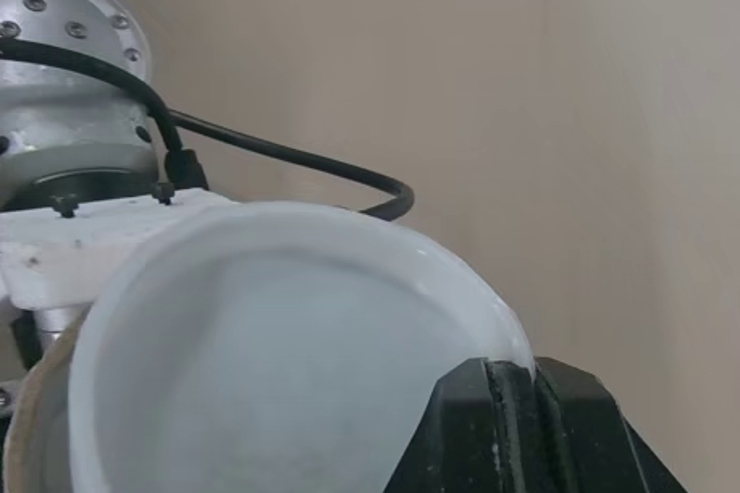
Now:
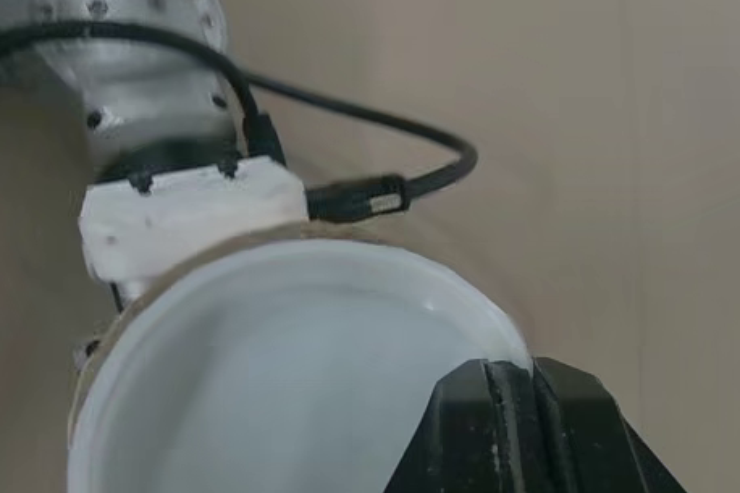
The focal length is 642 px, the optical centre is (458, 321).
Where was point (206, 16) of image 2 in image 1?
[130, 49]
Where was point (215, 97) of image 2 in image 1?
[139, 129]
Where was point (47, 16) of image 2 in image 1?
out of view
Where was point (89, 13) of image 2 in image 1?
out of view
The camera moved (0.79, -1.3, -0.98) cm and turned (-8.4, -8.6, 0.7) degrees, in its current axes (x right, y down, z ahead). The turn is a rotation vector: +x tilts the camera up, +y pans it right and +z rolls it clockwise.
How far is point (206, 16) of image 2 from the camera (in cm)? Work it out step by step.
Same point in image 1: (130, 49)
Lens distortion: small
Corrected for the turn = (130, 49) rotated by (8.4, 8.6, -0.7) degrees = (221, -44)
Shift in y = -44 - 16 = -60 px
Pixels from centre = -44 - 321 = -365 px
Depth = (focal length * move down - pixels from centre * move ahead) / shift = (642 * (-1.3) - (-365) * (-0.98)) / (-60) = (-834.6 - 357.7) / (-60) = -1192.3 / (-60) = 19.9 cm
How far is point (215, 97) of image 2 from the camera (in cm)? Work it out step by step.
Same point in image 1: (139, 129)
Lens distortion: small
Corrected for the turn = (139, 129) rotated by (8.4, 8.6, -0.7) degrees = (235, 40)
Shift in y = 40 - 97 = -57 px
Pixels from centre = 40 - 321 = -281 px
Depth = (focal length * move down - pixels from centre * move ahead) / shift = (642 * (-1.3) - (-281) * (-0.98)) / (-57) = (-834.6 - 275.38) / (-57) = -1109.98 / (-57) = 19.5 cm
